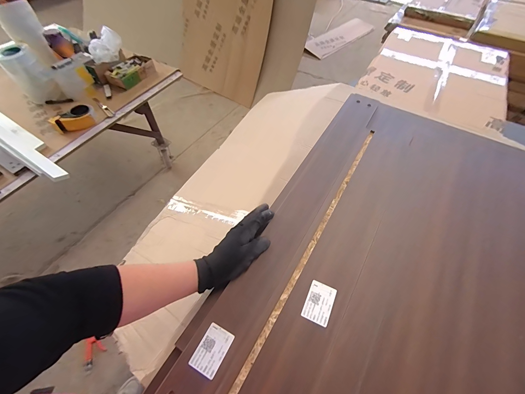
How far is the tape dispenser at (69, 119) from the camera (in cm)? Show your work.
Edges: (54, 128), (92, 109)
True span: about 18.2 cm
Span in pixels = sqrt((92 - 54)^2 + (128 - 109)^2) = 42 px
Focal length: about 260 px
Distance from the camera = focal length * true span / span in pixels = 260 * 18.2 / 42 = 112.7 cm
